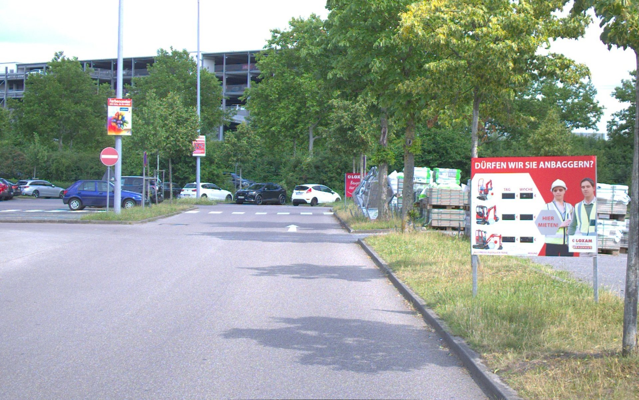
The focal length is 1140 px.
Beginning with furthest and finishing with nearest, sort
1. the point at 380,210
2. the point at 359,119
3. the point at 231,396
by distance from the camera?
the point at 359,119, the point at 380,210, the point at 231,396

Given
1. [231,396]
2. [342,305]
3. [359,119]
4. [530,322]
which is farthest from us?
[359,119]

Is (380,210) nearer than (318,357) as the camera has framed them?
No

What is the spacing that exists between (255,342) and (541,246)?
3.14 metres

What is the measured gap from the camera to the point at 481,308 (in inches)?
453

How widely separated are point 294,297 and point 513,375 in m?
6.65

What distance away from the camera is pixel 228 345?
10.4 meters

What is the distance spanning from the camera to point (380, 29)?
25.6 meters

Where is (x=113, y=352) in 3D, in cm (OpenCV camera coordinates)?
(-177, 135, 989)

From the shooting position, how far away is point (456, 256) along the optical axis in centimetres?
1964

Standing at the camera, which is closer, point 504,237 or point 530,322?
point 530,322

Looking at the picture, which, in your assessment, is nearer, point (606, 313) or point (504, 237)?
point (606, 313)

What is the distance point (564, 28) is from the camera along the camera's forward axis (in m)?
15.7

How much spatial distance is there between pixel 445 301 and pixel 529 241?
1.61 m

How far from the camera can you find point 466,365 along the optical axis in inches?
368

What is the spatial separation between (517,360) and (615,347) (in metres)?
1.05

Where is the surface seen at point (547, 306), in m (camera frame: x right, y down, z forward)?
(2.26, 1.07, 11.19)

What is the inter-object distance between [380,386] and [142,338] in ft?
10.4

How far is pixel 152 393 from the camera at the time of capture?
8.03 meters

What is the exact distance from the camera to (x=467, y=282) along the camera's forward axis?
15.2 metres

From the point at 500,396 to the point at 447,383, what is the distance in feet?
2.90

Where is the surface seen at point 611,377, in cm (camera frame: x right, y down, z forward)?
(200, 122, 774)

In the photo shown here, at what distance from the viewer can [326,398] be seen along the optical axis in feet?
26.4
